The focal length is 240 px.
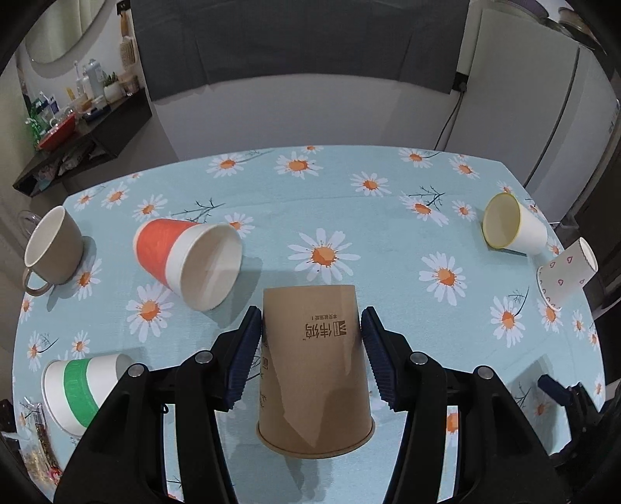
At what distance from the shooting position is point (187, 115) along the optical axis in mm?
699

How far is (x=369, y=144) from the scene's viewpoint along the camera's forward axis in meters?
0.90

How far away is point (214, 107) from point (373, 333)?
901 millimetres

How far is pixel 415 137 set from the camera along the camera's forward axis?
883 mm

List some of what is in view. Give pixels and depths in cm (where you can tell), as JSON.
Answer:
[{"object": "beige mug", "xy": [51, 248]}, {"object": "green-banded cup", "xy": [81, 392]}, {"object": "brown paper cup", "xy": [314, 372], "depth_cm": 9.7}, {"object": "yellow-rimmed cup", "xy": [512, 225], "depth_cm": 21.1}, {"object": "cluttered shelf", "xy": [78, 128]}, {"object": "daisy tablecloth", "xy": [349, 216], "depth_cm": 26.6}]

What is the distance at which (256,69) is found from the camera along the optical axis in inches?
23.98

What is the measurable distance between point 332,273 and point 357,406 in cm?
14.0

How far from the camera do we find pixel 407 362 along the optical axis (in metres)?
0.07

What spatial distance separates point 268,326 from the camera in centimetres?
11.5

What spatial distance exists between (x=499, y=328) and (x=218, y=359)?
26.5 centimetres

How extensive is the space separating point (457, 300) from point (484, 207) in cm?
19.2

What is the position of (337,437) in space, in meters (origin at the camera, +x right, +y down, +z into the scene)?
(0.013, 0.084, 0.084)

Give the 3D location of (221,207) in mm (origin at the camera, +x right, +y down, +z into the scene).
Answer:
(-107, -55, 270)

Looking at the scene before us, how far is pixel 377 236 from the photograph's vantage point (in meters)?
0.25

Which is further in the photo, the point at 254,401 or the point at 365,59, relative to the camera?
the point at 365,59

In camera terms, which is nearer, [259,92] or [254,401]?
[254,401]

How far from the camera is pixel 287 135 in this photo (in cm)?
84.0

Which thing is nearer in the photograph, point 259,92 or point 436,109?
point 259,92
